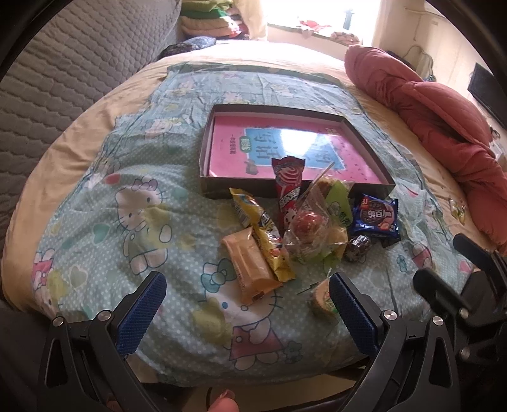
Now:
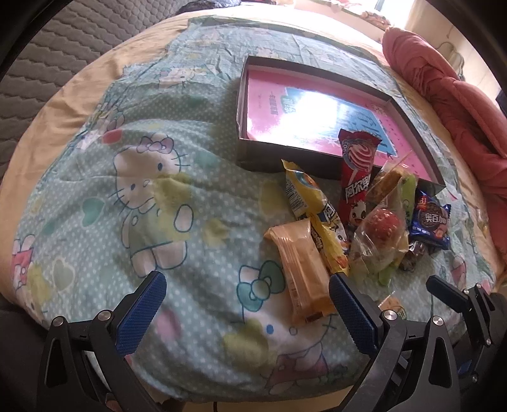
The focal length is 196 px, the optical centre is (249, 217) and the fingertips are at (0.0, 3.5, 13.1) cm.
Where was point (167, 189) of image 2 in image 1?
[153, 214]
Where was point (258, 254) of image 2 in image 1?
[216, 254]
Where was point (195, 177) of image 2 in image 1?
[172, 206]
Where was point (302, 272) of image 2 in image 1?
[244, 261]
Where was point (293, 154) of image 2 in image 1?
[239, 183]
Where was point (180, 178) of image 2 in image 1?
[162, 207]
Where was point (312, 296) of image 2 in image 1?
[252, 278]
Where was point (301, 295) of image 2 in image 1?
[244, 278]
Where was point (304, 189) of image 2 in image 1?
[246, 206]
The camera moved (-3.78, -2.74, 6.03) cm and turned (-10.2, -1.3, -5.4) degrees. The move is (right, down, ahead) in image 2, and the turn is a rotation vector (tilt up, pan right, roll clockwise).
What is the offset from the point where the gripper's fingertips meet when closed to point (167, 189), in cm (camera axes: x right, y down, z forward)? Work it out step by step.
Match in image 1: (153, 214)
Lens distortion: small
Without the rotation = (153, 214) rotated by (10.2, 1.3, 5.4) degrees = (159, 170)
Shift in y = 170 - 189 = -19 px
Pixels from centre = 170 - 217 = -47 px
Depth = (focal length * move down - pixels from centre * move ahead) / shift = (196 * (-2.74) - (-47) * 6.03) / (-19) = (-537.04 - (-283.41)) / (-19) = -253.63 / (-19) = 13.3 cm
Right of the camera ≈ -6.0 cm
Down from the camera ≈ -2.0 cm
From the fingertips = (right, down, depth) - fingertips = (-6.0, -2.0, 13.3) - (0.0, 3.5, 13.1) = (-6.0, -5.5, 0.2) cm
Would the fingertips close on that exact spot? no
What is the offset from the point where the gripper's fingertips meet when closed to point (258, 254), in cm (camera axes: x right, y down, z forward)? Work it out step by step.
Match in image 1: (216, 254)
Lens distortion: small
Without the rotation = (216, 254) rotated by (10.2, 1.3, 5.4) degrees = (219, 216)
Shift in x = 219 - 258 = -39 px
Pixels from centre = 219 - 249 = -30 px
Depth = (focal length * move right - pixels from centre * move ahead) / shift = (196 * (-3.78) - (-30) * 6.03) / (-39) = (-740.88 - (-180.9)) / (-39) = -559.98 / (-39) = 14.4 cm
Right of the camera = (x - centre x) * depth / focal length = (258 - 249) * 14.4 / 196 = 0.7 cm
Down from the camera = (y - centre y) * depth / focal length = (254 - 217) * 14.4 / 196 = 2.7 cm
From the fingertips = (right, down, depth) - fingertips = (0.7, 2.7, 14.4) - (0.0, 3.5, 13.1) = (0.7, -0.8, 1.3) cm
Would the fingertips close on that exact spot? maybe
